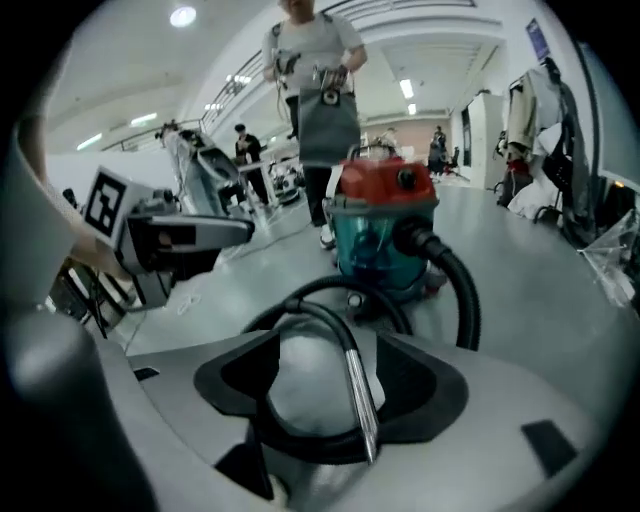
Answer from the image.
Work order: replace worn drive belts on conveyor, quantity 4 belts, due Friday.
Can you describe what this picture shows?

A fisheye view of a large indoor room with a machine and its black hose on the floor, a person standing behind it, and robot parts in the foreground.

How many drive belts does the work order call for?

4 belts

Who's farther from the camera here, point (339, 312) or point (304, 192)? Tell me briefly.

Probably point (304, 192).

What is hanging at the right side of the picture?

Clothes, such as jackets, are hanging there.

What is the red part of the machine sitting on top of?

A clear teal tank

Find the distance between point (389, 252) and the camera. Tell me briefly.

Close to 34.7 centimeters.

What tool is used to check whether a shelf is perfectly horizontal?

A spirit level

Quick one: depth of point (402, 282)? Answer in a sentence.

That's 39.5 centimeters.

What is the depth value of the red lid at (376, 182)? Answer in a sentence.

That's 27.4 centimeters.

